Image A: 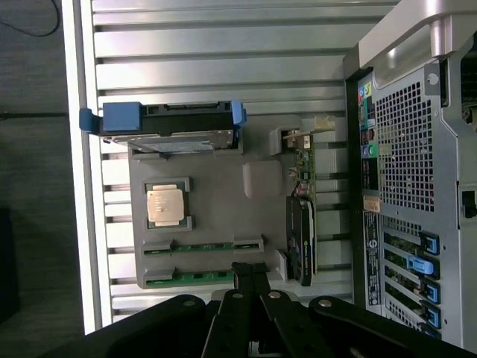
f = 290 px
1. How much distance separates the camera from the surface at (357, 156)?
36.2 cm.
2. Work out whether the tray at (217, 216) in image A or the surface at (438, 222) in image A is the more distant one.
The tray at (217, 216) in image A.
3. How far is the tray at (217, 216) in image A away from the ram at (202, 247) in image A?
4.1 cm.
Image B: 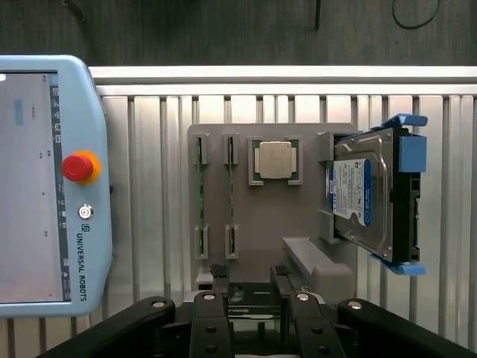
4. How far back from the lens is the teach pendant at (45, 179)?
33.0 cm.
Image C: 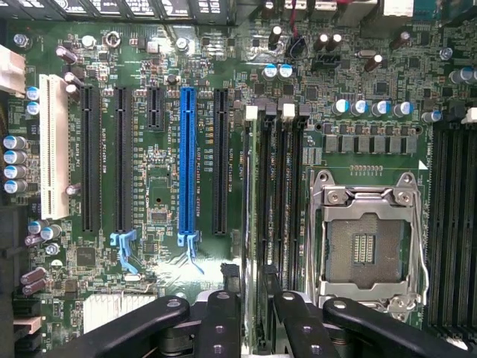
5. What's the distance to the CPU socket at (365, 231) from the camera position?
19.2 cm.
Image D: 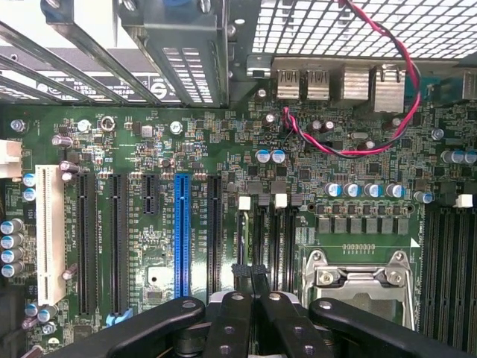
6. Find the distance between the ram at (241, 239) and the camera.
19.1 cm.
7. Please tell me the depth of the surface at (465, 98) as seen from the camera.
16.7 cm.
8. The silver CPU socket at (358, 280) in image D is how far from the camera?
18.9 cm.
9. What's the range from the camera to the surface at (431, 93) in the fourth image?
18.8 cm.
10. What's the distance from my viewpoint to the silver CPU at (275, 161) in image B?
34.7 cm.
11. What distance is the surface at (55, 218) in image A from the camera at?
120.5 cm.
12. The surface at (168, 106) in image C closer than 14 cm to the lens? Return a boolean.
False
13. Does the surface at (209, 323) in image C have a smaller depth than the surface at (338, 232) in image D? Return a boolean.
True
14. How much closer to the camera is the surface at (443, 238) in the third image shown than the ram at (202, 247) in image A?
16.6 cm.
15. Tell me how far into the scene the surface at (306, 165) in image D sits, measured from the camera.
19.1 cm.
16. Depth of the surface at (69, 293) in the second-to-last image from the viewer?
19.0 cm.
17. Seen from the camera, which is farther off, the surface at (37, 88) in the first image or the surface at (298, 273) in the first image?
The surface at (37, 88) in the first image.
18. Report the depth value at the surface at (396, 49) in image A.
28.5 cm.
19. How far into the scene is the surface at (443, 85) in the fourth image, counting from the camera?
18.0 cm.
